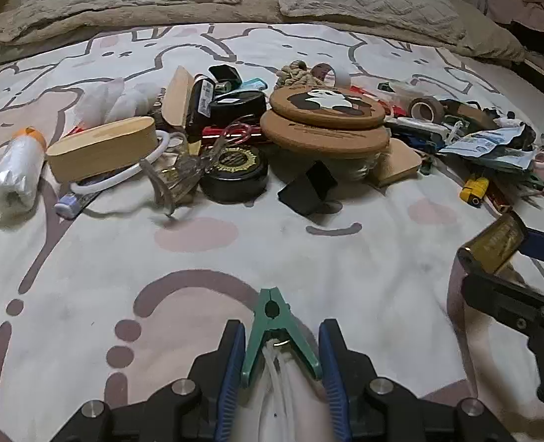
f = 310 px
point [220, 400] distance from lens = 7 cm
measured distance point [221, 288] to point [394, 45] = 77 cm
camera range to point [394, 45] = 64 cm
